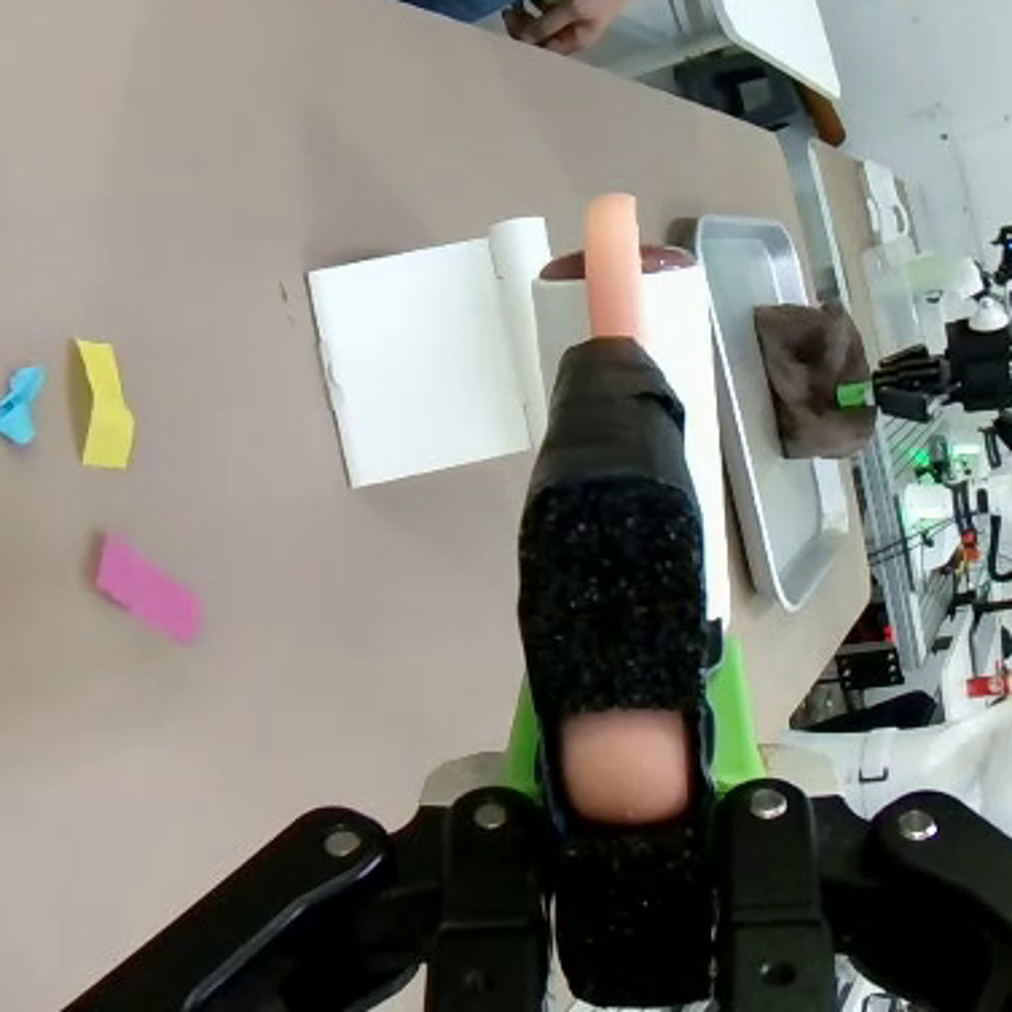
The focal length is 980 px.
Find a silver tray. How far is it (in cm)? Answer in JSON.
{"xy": [801, 500], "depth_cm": 97.6}
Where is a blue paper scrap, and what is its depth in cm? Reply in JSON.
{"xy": [12, 420], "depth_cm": 30.0}
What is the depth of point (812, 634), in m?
0.943
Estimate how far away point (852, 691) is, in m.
2.264
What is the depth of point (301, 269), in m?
0.438
